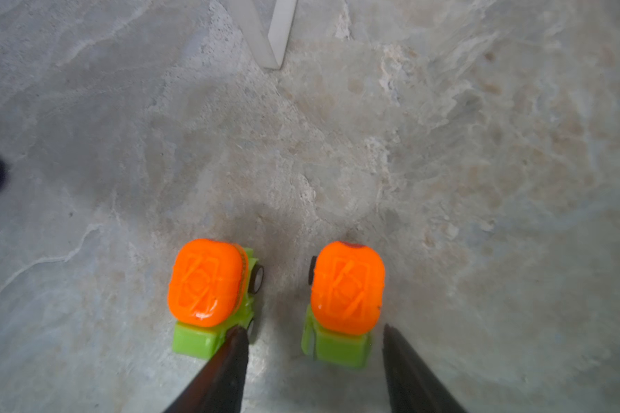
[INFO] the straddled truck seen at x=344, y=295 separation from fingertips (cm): 2.9
